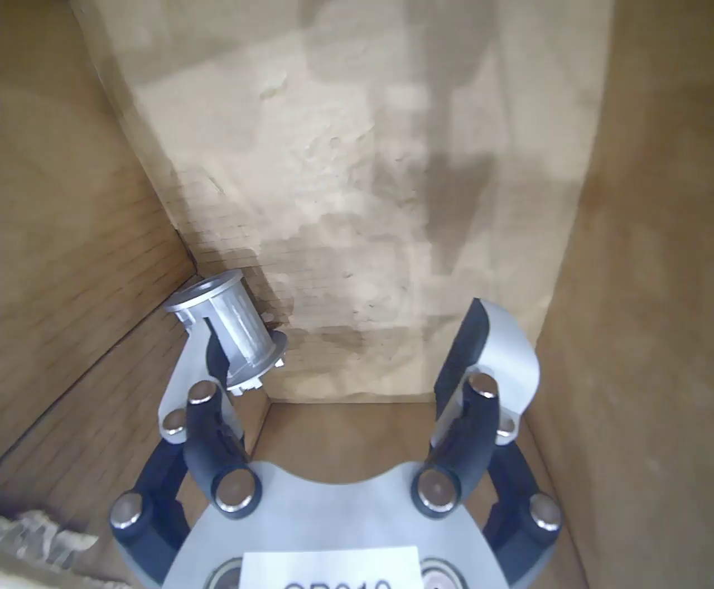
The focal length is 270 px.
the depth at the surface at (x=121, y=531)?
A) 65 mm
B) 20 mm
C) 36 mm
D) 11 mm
A) 65 mm

